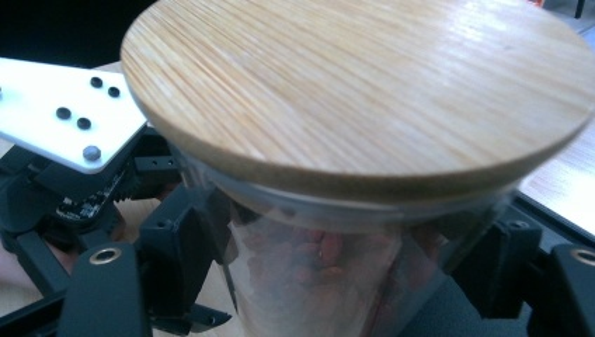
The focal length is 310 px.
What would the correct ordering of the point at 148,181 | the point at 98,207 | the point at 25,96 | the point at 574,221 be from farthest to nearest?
the point at 574,221
the point at 148,181
the point at 98,207
the point at 25,96

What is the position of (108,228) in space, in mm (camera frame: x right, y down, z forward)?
(-98, 31, 157)

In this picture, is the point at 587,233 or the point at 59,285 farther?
the point at 587,233

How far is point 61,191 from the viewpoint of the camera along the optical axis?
0.14 metres

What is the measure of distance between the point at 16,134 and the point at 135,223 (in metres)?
0.15

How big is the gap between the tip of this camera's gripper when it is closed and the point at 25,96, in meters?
0.12

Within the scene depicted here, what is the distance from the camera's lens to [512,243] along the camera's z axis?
67 millimetres

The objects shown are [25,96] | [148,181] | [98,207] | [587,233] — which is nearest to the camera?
[25,96]

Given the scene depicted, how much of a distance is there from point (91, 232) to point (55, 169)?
0.04 metres

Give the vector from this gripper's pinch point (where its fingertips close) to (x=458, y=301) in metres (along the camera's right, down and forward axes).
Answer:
(0.091, 0.076, 0.075)

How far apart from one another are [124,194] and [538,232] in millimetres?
192

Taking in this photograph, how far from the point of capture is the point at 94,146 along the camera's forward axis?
122 mm

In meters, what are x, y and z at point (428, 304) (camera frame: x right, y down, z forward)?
(0.081, 0.084, 0.187)

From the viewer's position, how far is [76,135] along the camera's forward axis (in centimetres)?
12.2

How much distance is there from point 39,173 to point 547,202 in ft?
1.16

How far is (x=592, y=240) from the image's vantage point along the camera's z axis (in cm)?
21.3

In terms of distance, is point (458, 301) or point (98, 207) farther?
point (458, 301)

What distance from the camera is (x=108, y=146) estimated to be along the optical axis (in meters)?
0.12

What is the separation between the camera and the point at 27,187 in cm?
13.7

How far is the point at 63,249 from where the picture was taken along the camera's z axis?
15.0cm

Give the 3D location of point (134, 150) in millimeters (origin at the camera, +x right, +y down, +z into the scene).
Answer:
(-97, -10, 182)

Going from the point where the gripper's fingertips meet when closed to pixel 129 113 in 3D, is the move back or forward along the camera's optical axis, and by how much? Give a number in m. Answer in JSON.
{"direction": "forward", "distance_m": 0.025}

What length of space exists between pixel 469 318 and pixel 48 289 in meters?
0.22

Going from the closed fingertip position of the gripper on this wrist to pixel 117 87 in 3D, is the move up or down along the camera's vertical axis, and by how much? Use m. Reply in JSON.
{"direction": "up", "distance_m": 0.043}

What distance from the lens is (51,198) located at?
143mm

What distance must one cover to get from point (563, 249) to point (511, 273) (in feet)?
0.04

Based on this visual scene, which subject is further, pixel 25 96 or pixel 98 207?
pixel 98 207
